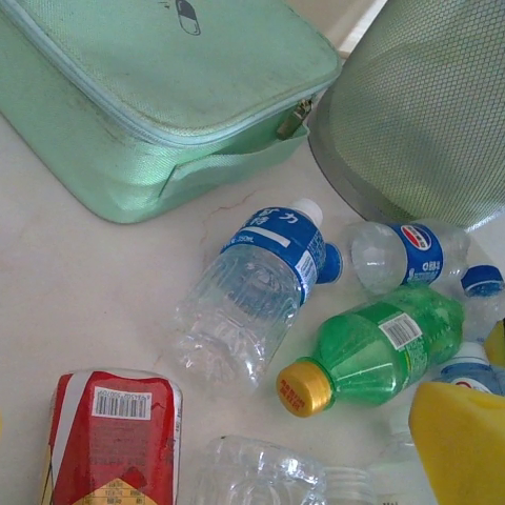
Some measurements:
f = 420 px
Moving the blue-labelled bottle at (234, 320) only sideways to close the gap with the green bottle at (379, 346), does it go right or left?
right
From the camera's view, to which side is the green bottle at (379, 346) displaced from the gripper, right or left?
right
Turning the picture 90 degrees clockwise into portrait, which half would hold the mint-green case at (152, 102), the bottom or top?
top
